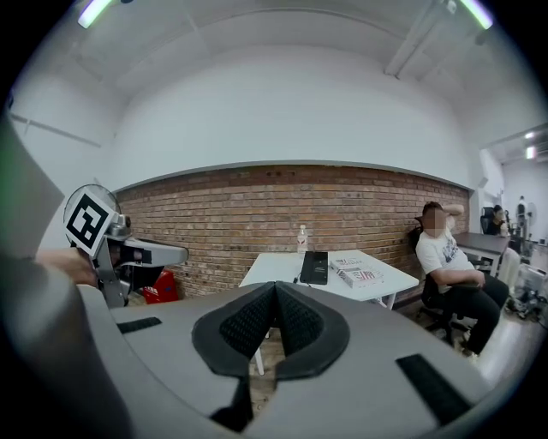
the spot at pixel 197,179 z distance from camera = 1059 millimetres
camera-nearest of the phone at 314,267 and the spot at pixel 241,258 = The phone at 314,267
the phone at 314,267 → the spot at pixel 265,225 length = 541 millimetres
